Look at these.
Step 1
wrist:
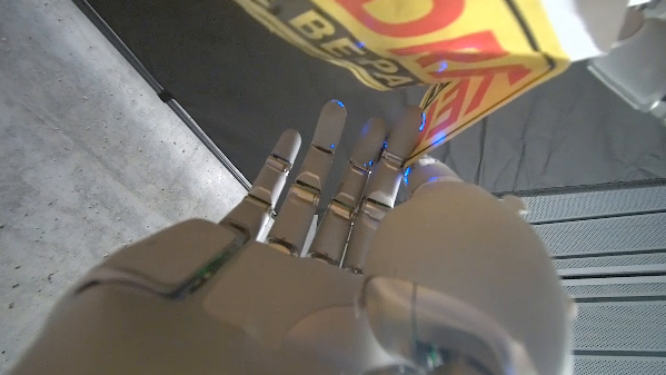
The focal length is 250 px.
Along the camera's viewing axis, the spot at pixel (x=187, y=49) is 0.585 meters out.
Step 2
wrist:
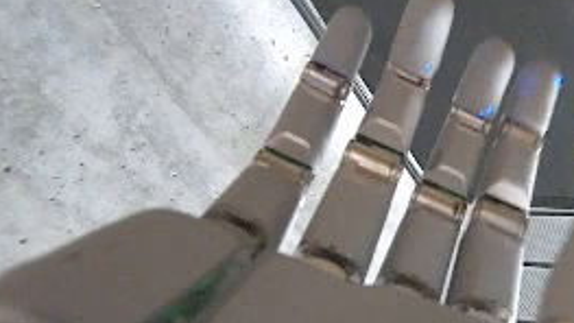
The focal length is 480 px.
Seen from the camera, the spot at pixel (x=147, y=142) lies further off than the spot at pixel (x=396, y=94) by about 0.558 meters.
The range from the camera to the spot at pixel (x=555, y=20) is 0.543 meters.
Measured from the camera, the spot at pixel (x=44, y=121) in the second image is 0.618 meters away.
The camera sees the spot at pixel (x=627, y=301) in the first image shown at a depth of 1.001 meters.
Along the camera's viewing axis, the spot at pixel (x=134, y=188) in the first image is 0.642 meters out.
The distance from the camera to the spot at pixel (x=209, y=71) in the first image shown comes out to 0.617 meters.
